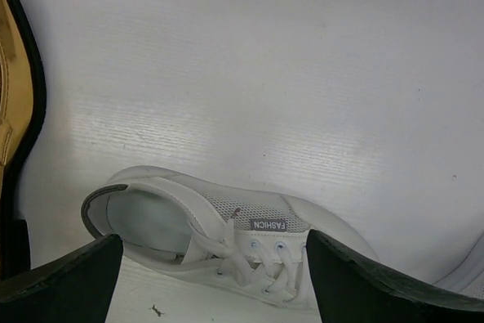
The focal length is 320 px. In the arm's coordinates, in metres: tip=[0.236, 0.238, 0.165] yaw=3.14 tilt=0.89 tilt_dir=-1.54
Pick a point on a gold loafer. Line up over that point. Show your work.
Gold loafer: pixel (2, 69)
Spot straight below the gripper: (220, 229)
Error right in the picture ≈ -0.166 m
Error up in the picture ≈ 0.121 m
Picture right, in the arm's axes = (cos(yaw), sin(yaw)) = (cos(3.14), sin(3.14)) = (-1.000, 0.002)
Picture up, in the arm's axes = (-sin(yaw), cos(yaw)) = (-0.002, -1.000)
Move = error right × picture right + error up × picture up = -0.166 × (-1.000, 0.002) + 0.121 × (-0.002, -1.000) = (0.166, -0.121) m
Goal = tip + move = (0.236, 0.238) + (0.166, -0.121) = (0.402, 0.117) m
Length of the move = √(0.166² + (-0.121)²) = 0.205 m
Lined up before moving (within 0.02 m)? 0.205 ≥ 0.02, so no
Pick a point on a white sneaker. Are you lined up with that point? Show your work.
White sneaker: pixel (193, 229)
Spot straight below the gripper: (220, 229)
Error right in the picture ≈ -0.018 m
Error up in the picture ≈ 0.000 m
Picture right, in the arm's axes = (cos(yaw), sin(yaw)) = (cos(3.14), sin(3.14)) = (-1.000, 0.002)
Picture up, in the arm's axes = (-sin(yaw), cos(yaw)) = (-0.002, -1.000)
Move = error right × picture right + error up × picture up = -0.018 × (-1.000, 0.002) + 0.000 × (-0.002, -1.000) = (0.018, 0.000) m
Goal = tip + move = (0.236, 0.238) + (0.018, 0.000) = (0.254, 0.238) m
Length of the move = √(0.018² + 0.000²) = 0.018 m
Lined up (within 0.02 m)? 0.018 < 0.02, so yes
